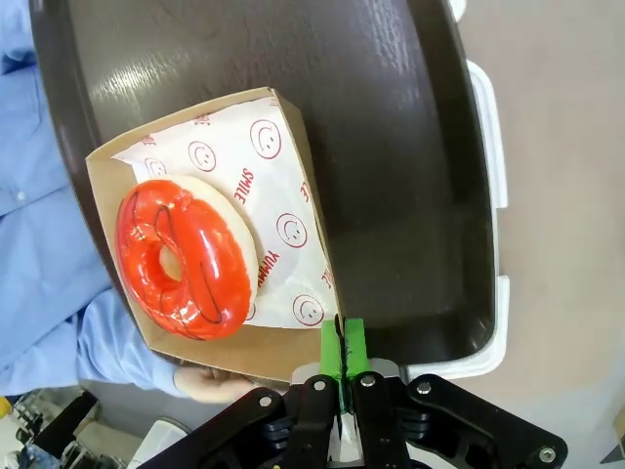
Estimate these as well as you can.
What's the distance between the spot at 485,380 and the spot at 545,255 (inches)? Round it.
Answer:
10
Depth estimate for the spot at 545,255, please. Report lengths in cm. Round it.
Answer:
44
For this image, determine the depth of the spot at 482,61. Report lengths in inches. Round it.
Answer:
14
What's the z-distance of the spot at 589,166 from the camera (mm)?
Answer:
380
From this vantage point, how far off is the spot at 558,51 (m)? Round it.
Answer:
0.33
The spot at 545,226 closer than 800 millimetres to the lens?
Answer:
yes
